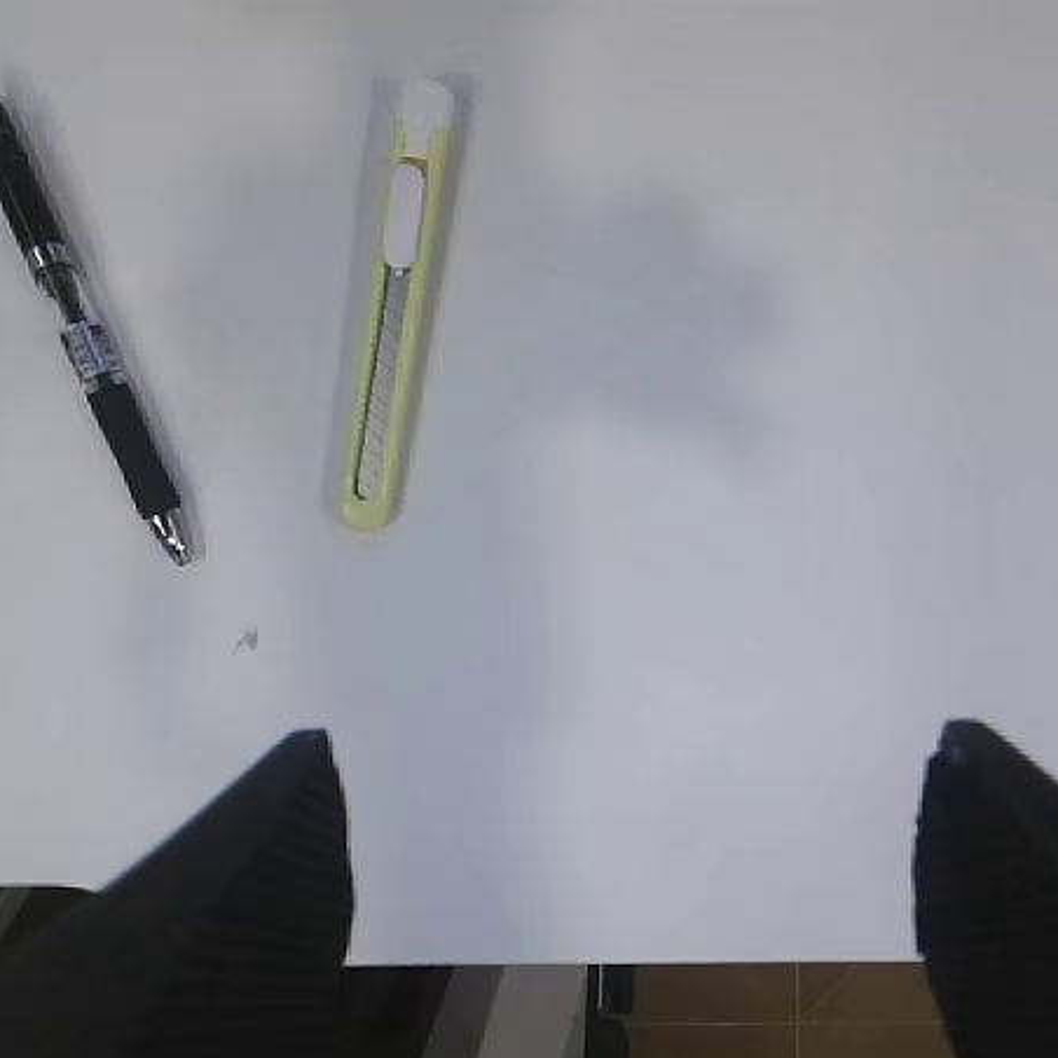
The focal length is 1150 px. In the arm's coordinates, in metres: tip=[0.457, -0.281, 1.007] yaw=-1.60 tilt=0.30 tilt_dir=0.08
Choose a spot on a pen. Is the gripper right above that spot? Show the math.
Pen: pixel (87, 345)
Spot straight below the gripper: (634, 508)
Error right in the image ~ -0.151 m
Error up in the image ~ 0.047 m
Image right, in the arm's axes = (cos(yaw), sin(yaw)) = (cos(-1.60), sin(-1.60)) = (-0.029, -1.000)
Image up, in the arm's axes = (-sin(yaw), cos(yaw)) = (1.000, -0.029)
Move = error right * image right + error up * image up = -0.151 * (-0.029, -1.000) + 0.047 * (1.000, -0.029) = (0.051, 0.150) m
Goal = tip + move = (0.457, -0.281) + (0.051, 0.150) = (0.508, -0.131) m
Length of the move = sqrt(0.051**2 + 0.150**2) = 0.158 m
Lined up (within 0.02 m)? 0.158 >= 0.02, so no
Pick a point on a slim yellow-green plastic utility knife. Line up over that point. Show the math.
Slim yellow-green plastic utility knife: pixel (394, 326)
Spot straight below the gripper: (634, 508)
Error right in the image ~ -0.068 m
Error up in the image ~ 0.052 m
Image right, in the arm's axes = (cos(yaw), sin(yaw)) = (cos(-1.60), sin(-1.60)) = (-0.029, -1.000)
Image up, in the arm's axes = (-sin(yaw), cos(yaw)) = (1.000, -0.029)
Move = error right * image right + error up * image up = -0.068 * (-0.029, -1.000) + 0.052 * (1.000, -0.029) = (0.054, 0.066) m
Goal = tip + move = (0.457, -0.281) + (0.054, 0.066) = (0.511, -0.215) m
Length of the move = sqrt(0.054**2 + 0.066**2) = 0.085 m
Lined up before moving (within 0.02 m)? 0.085 >= 0.02, so no
